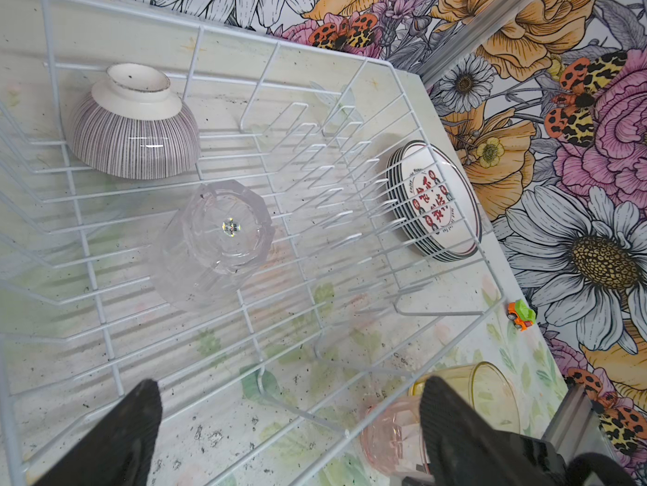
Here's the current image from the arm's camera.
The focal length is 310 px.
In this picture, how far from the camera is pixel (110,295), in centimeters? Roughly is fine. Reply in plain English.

Pixel (110,295) lies at roughly 25 centimetres from the camera.

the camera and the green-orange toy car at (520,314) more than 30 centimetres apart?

Yes.

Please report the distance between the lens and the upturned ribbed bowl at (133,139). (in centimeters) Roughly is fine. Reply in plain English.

The depth of the upturned ribbed bowl at (133,139) is 23 centimetres.

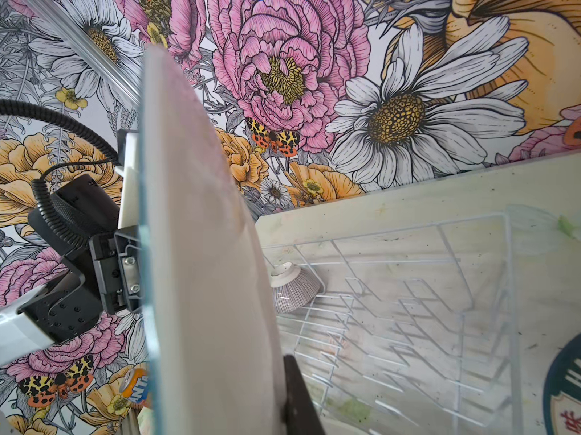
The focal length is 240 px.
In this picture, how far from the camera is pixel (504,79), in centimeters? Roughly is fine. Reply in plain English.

Pixel (504,79) lies at roughly 36 centimetres from the camera.

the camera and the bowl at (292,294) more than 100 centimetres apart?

No.

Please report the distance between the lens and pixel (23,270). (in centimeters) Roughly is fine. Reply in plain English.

The depth of pixel (23,270) is 56 centimetres.

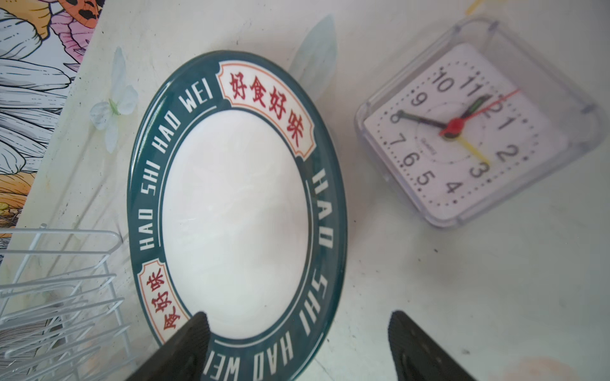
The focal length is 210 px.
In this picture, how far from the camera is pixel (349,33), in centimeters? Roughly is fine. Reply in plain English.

Pixel (349,33) lies at roughly 13 centimetres from the camera.

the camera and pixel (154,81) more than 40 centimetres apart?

No.

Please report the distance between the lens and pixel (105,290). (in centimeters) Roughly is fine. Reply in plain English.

The depth of pixel (105,290) is 28 centimetres.

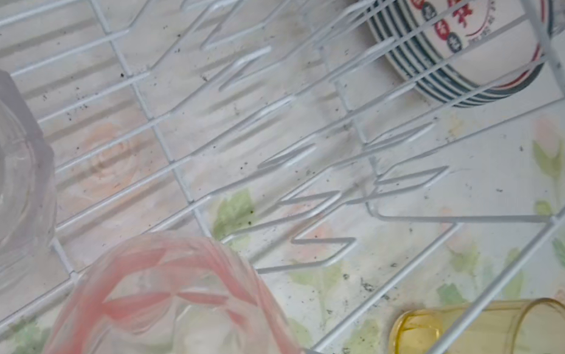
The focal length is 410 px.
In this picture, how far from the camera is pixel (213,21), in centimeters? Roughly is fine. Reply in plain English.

Pixel (213,21) lies at roughly 30 centimetres from the camera.

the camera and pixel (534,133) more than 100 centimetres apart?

No.

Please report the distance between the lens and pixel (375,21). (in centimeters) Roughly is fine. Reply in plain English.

The depth of pixel (375,21) is 36 centimetres.

